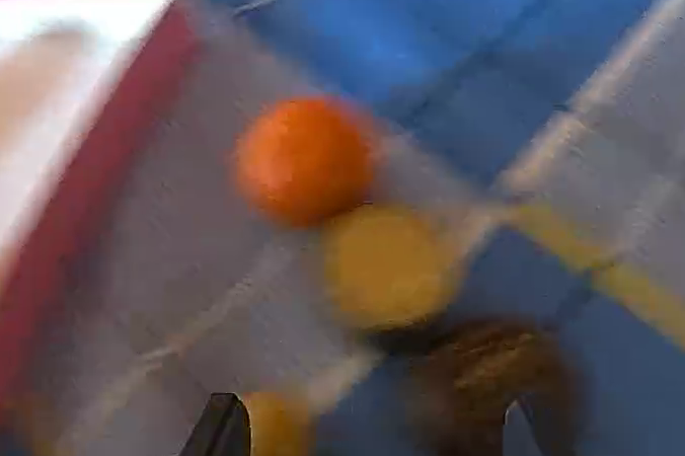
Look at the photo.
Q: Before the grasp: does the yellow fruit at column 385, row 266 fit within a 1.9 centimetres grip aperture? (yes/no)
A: no
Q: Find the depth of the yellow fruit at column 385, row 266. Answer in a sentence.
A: From the lens, the yellow fruit at column 385, row 266 is about 15.9 centimetres away.
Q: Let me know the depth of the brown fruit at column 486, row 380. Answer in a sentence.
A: From the viewpoint of this photo, the brown fruit at column 486, row 380 is 14.5 centimetres away.
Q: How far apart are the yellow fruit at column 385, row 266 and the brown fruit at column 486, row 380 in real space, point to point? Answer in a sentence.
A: In the real scene, the yellow fruit at column 385, row 266 and the brown fruit at column 486, row 380 are separated by 3.9 centimetres, point to point.
